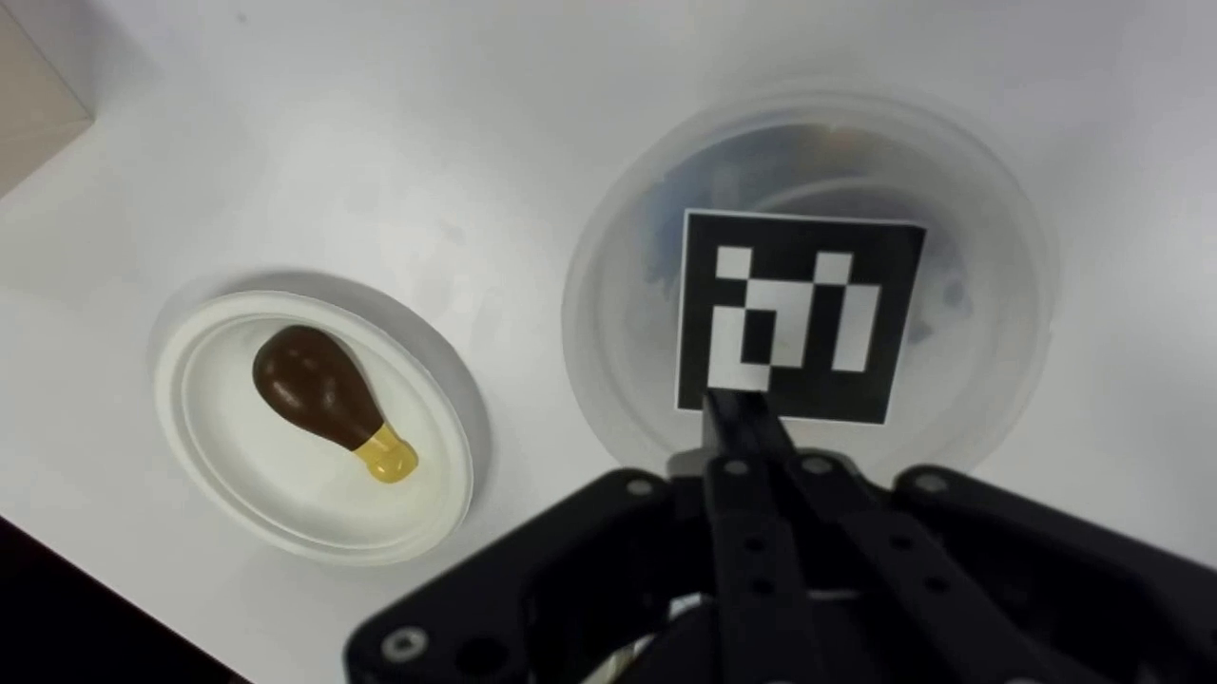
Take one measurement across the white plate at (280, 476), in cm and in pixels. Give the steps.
Actual span ≈ 14.8 cm
Edge pixels: (186, 319), (442, 539)
Span in pixels = √((442 - 186)² + (539 - 319)²) = 338 px
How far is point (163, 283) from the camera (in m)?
0.308
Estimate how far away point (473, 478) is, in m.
0.327
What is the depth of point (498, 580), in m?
0.097
